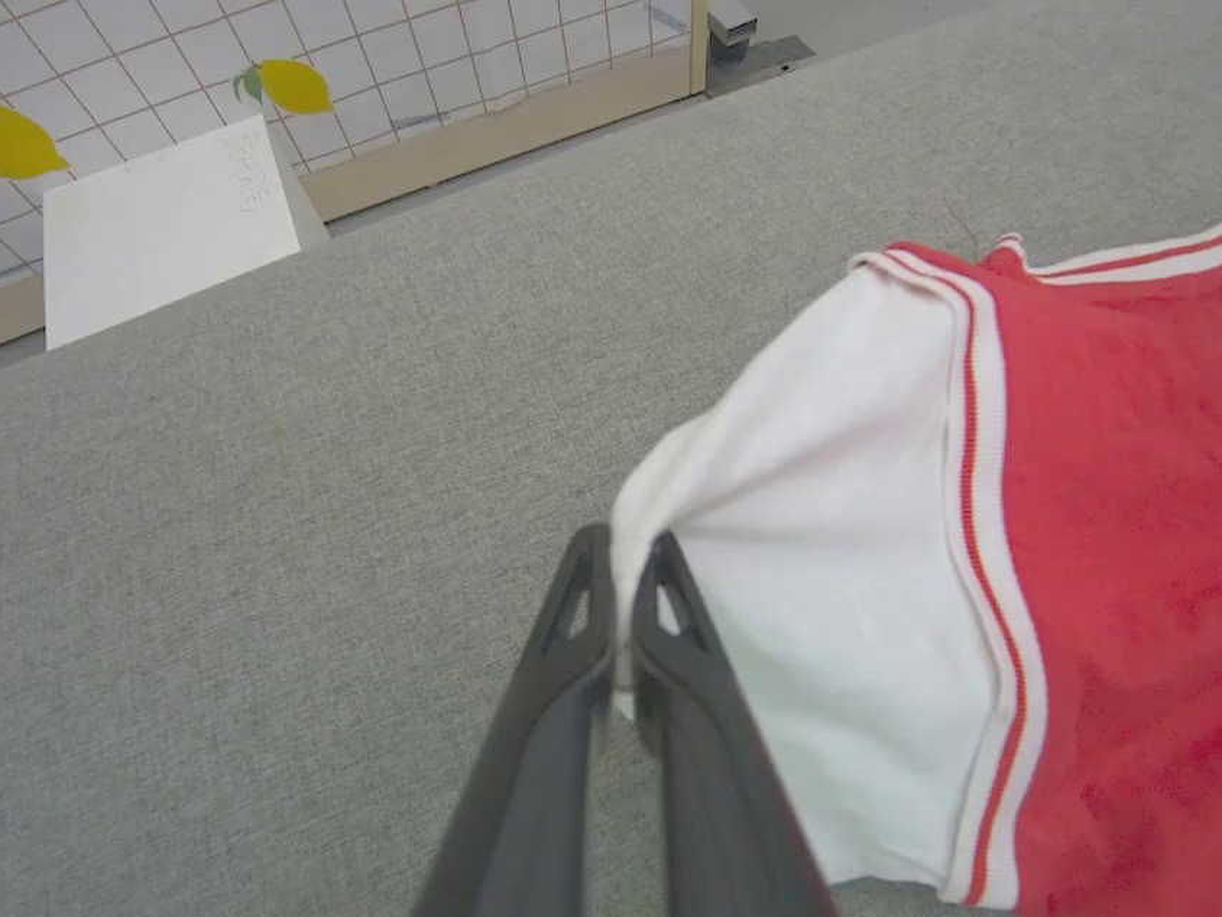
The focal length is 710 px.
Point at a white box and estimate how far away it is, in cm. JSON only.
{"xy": [190, 214], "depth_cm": 60.6}
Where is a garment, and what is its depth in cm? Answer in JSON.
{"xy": [1091, 504], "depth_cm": 17.9}
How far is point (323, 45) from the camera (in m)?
0.630
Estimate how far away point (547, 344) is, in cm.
23.9
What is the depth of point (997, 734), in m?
0.153
